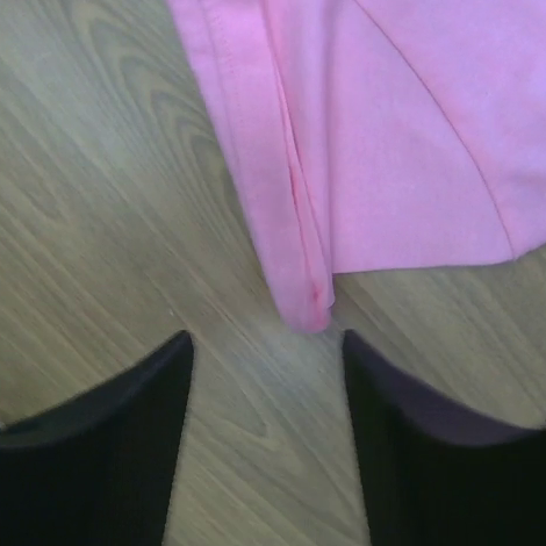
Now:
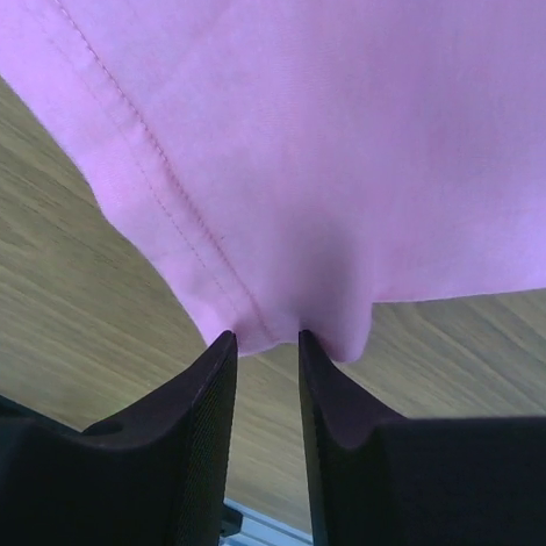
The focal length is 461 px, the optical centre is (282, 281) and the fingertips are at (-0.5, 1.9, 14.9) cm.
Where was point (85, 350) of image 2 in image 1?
[61, 324]
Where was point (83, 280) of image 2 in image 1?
[87, 251]
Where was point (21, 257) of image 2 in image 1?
[51, 229]
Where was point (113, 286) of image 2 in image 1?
[108, 258]
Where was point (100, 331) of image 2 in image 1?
[82, 304]
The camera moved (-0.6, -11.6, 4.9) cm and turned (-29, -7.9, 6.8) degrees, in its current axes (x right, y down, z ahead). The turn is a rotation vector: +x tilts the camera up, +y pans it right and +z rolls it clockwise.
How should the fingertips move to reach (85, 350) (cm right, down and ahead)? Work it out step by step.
In image 1: (61, 324)
Lens distortion: small
Corrected for the turn = (61, 324) rotated by (29, 7.9, -6.8) degrees = (116, 108)
Shift in y = 108 - 350 = -242 px
Pixels from centre = 108 - 281 = -173 px
Depth = (focal length * move down - pixels from centre * move ahead) / shift = (461 * (-11.6) - (-173) * 4.9) / (-242) = (-5347.6 - (-847.7)) / (-242) = -4499.9 / (-242) = 18.6 cm
Right of the camera = (x - centre x) * depth / focal length = (85 - 282) * 18.6 / 461 = -7.9 cm
Down from the camera = (y - centre y) * depth / focal length = (350 - 281) * 18.6 / 461 = 2.8 cm
From the fingertips = (right, down, depth) - fingertips = (-7.9, 2.8, 18.6) - (-0.5, 1.9, 14.9) = (-7.4, 0.9, 3.7) cm
Would the fingertips close on that exact spot? no
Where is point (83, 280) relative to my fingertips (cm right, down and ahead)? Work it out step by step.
In image 1: (87, 251)
Lens distortion: small
Corrected for the turn = (87, 251) rotated by (29, 7.9, -6.8) degrees = (117, 19)
Shift in y = 19 - 280 = -261 px
Pixels from centre = 19 - 281 = -262 px
Depth = (focal length * move down - pixels from centre * move ahead) / shift = (461 * (-11.6) - (-262) * 4.9) / (-261) = (-5347.6 - (-1283.8)) / (-261) = -4063.8 / (-261) = 15.6 cm
Right of the camera = (x - centre x) * depth / focal length = (83 - 282) * 15.6 / 461 = -6.7 cm
Down from the camera = (y - centre y) * depth / focal length = (280 - 281) * 15.6 / 461 = 0.0 cm
From the fingertips = (right, down, depth) - fingertips = (-6.7, 0.0, 15.6) - (-0.5, 1.9, 14.9) = (-6.2, -1.9, 0.7) cm
Would the fingertips close on that exact spot? no
